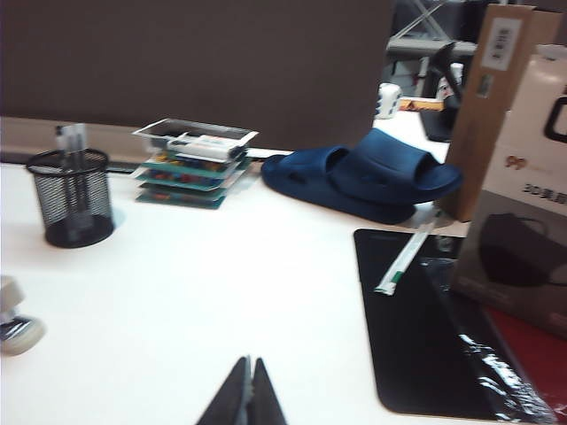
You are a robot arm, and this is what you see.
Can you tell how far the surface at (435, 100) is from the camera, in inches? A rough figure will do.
approximately 51 inches
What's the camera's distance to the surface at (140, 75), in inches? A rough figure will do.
approximately 29 inches
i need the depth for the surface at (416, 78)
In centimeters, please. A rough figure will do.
approximately 362 centimeters
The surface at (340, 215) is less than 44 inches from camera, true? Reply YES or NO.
YES
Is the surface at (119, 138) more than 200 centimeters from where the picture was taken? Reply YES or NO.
NO
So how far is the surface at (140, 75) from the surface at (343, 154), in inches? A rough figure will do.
approximately 16 inches
